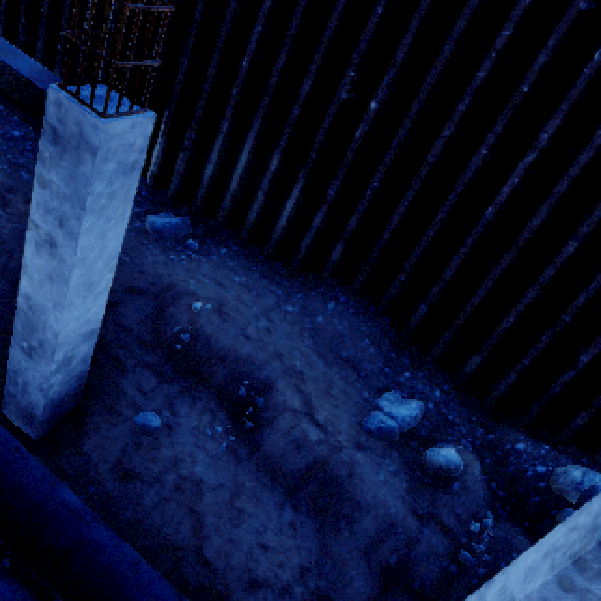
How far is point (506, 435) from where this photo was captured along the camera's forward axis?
801 cm

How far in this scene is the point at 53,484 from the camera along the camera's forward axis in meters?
5.11

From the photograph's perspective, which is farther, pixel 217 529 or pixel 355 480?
pixel 355 480

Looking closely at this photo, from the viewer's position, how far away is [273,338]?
808 cm

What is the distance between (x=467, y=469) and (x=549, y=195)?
3.39 metres

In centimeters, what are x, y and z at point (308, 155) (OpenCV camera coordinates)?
(9, -204, 871)

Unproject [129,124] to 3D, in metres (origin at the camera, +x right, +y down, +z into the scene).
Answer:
(-1.37, -1.39, 4.76)

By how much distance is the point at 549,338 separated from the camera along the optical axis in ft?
26.2

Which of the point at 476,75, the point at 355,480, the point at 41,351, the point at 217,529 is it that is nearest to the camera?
the point at 41,351

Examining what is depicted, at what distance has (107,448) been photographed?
21.8 ft

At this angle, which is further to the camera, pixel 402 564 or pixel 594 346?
pixel 594 346

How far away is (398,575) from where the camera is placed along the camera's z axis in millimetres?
6516

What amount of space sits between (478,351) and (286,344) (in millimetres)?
2692

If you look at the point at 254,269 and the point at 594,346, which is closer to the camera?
the point at 594,346

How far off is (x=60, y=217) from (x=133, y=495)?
3.20m

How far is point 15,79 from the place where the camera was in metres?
5.15

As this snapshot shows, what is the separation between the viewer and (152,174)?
33.5 ft

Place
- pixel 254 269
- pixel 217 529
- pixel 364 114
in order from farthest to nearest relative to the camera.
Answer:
1. pixel 254 269
2. pixel 364 114
3. pixel 217 529

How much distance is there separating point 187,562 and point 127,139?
4266 millimetres

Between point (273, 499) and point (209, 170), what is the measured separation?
5360 mm

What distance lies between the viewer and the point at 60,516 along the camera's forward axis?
192 inches

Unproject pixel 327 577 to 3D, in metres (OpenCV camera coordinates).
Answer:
(0.28, 3.02, 6.36)

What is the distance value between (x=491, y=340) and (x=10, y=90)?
21.3 feet
